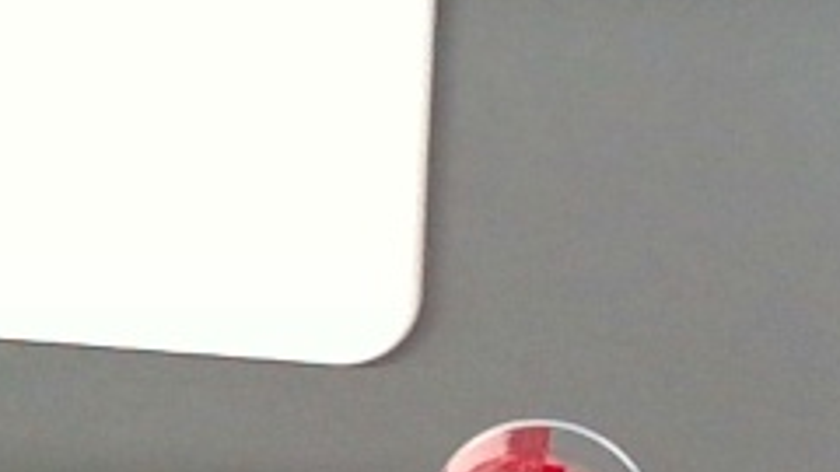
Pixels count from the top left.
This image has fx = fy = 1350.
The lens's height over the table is 24.1 in.
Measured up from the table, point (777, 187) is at 0.0 in.
